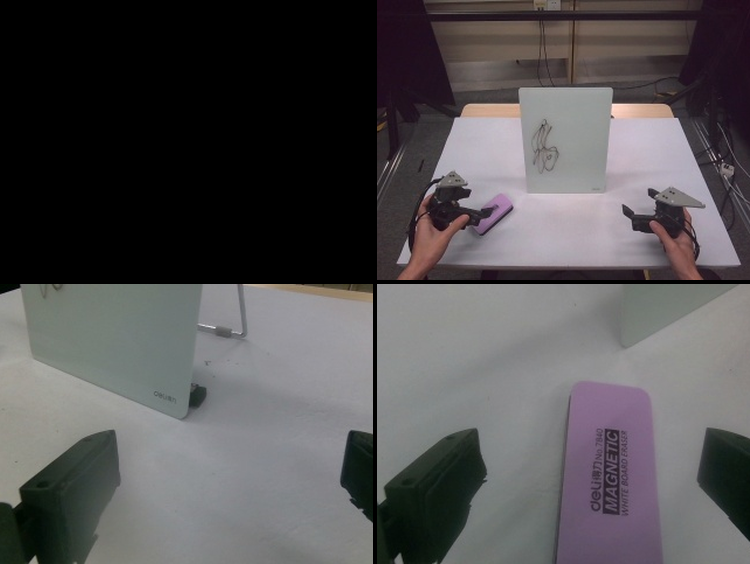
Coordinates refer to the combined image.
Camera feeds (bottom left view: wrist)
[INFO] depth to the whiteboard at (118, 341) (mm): 210
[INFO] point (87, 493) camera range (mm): 73
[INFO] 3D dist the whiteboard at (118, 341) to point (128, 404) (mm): 52
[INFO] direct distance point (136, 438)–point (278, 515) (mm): 110
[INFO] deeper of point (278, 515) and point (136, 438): point (136, 438)
